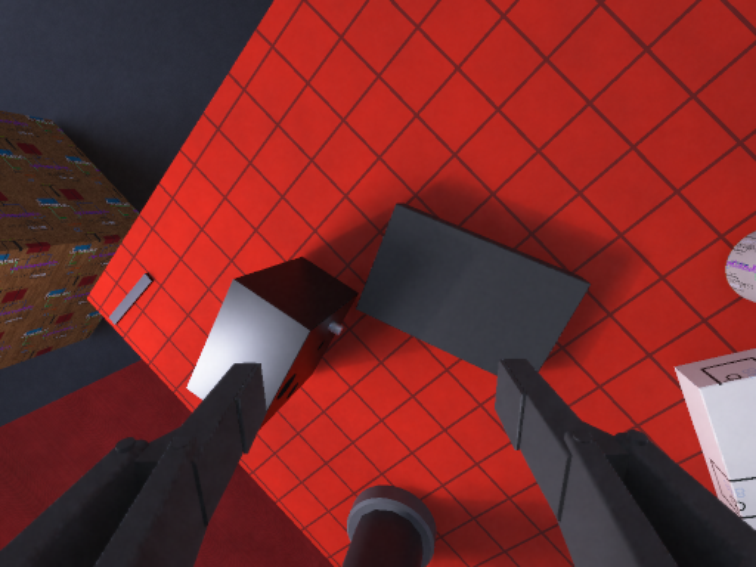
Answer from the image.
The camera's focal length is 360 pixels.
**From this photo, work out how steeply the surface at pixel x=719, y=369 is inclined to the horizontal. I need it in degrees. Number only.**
90

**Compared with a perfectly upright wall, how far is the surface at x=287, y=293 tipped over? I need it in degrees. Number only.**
0

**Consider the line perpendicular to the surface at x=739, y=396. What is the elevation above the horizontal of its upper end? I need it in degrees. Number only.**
90

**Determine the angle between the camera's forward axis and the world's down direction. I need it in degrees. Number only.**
20

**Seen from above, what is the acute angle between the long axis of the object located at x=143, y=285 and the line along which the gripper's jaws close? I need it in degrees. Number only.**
41

